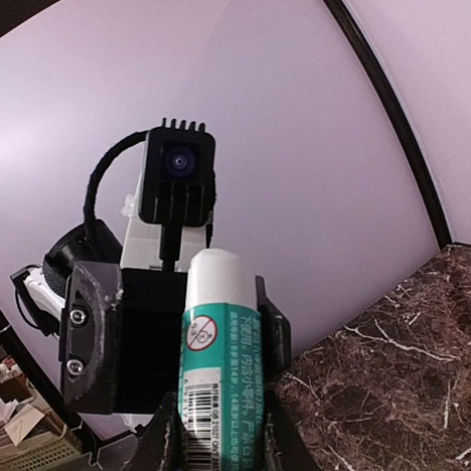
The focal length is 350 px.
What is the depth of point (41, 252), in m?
0.633
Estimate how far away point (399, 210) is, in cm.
76.0
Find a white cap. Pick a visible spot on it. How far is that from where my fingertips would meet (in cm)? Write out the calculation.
Where the fingertips would meet: pixel (220, 405), depth ≈ 9.4 cm
White cap: pixel (220, 277), depth ≈ 9.9 cm
Ahead = object depth − fingertip depth = 9.9 − 9.4 = 0.5 cm
Right of the fingertips ≈ 0.0 cm
Down from the fingertips ≈ -3.8 cm
Distance = √(ahead² + right² + down²) = √(0.5² + 0.0² + (-3.8)²) = 3.8 cm
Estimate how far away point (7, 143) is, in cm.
60.0
